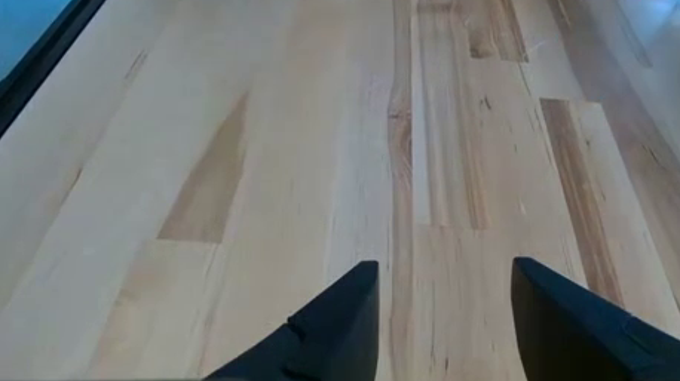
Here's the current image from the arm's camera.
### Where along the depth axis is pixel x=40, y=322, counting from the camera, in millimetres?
219 mm from the camera.

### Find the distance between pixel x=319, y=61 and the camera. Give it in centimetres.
It's roughly 33.9 cm from the lens.

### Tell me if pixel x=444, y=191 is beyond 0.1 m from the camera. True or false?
True

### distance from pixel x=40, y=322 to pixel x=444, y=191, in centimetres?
Just about 19.7 cm.

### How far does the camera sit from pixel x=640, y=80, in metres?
The camera is 0.331 m from pixel x=640, y=80.

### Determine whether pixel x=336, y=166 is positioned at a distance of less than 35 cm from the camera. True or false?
True

